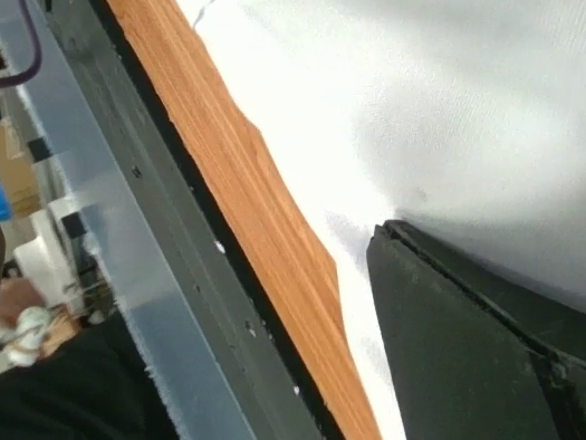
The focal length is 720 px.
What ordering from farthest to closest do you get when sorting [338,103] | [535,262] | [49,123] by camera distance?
[49,123] > [338,103] > [535,262]

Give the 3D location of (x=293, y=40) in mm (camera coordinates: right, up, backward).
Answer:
(0, 37, -146)

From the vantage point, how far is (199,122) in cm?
29.1

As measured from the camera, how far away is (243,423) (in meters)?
0.447

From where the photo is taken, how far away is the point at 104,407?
1.130m

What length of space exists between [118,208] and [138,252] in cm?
3.8

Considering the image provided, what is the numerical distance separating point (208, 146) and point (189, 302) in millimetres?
166

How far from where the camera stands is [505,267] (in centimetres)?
12.8

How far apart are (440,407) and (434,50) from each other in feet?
0.181

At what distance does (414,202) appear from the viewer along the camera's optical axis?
141 millimetres

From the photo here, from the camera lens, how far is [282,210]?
249mm

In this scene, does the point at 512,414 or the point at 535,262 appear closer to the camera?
the point at 512,414

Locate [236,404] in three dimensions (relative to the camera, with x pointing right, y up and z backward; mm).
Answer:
(-36, -110, -446)

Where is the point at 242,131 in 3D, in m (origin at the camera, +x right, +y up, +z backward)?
(-0.018, 0.031, -0.249)

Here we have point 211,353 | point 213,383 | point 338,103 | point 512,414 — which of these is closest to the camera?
point 512,414

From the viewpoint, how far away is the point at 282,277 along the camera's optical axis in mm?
281

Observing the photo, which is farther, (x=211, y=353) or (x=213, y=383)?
(x=213, y=383)

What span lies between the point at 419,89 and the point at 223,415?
41.5 cm

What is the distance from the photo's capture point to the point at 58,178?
35.85 inches

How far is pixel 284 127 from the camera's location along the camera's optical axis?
0.176 meters

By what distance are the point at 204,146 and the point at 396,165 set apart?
17.0 cm

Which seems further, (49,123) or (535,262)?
(49,123)

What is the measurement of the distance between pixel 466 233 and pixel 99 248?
0.711m
